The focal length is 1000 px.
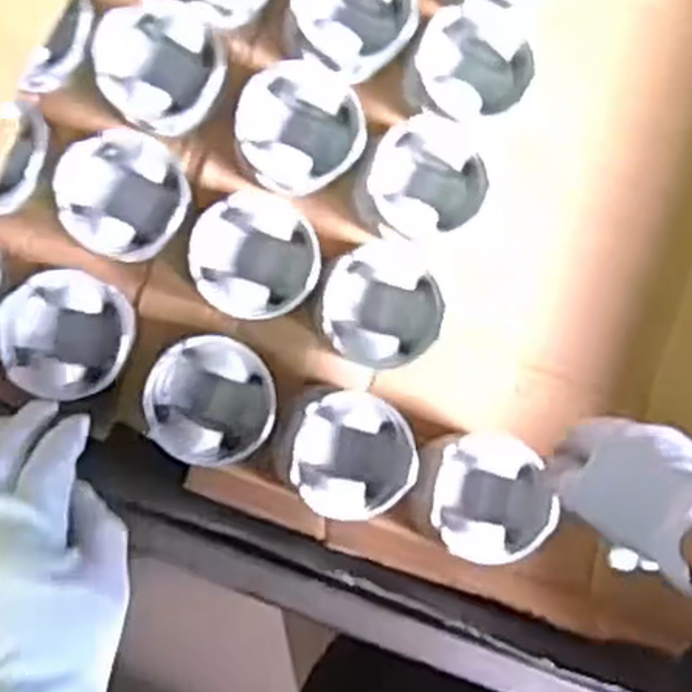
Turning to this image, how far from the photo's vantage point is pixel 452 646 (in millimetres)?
578

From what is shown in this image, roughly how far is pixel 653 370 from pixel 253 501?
13.61 inches

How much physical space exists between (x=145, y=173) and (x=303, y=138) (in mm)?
131

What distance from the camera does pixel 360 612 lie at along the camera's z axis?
1.877 feet

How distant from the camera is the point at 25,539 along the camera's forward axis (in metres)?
0.452

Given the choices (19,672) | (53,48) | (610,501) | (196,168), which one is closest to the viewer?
(19,672)

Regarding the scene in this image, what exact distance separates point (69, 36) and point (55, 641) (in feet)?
1.489

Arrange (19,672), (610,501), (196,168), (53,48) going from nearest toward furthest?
(19,672)
(610,501)
(53,48)
(196,168)

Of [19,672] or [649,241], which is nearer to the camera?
[19,672]

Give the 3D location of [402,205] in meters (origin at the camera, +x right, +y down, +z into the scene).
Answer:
(0.042, -0.106, 0.747)

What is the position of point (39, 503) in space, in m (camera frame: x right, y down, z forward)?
(-0.139, 0.070, 0.461)

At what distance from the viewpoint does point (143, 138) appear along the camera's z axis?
28.66 inches

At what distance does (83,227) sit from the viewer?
71.7 cm

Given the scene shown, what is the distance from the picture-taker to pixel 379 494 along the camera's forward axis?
2.543 ft

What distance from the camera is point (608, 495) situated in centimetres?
56.7

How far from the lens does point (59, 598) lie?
17.90 inches

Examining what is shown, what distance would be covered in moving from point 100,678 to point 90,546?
0.183ft

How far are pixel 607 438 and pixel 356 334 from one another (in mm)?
225

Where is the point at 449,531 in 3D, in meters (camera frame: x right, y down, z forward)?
(0.074, 0.133, 0.758)

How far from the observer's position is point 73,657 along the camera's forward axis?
1.481ft

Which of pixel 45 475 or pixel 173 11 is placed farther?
pixel 173 11

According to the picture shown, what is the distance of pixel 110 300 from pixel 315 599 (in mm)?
278
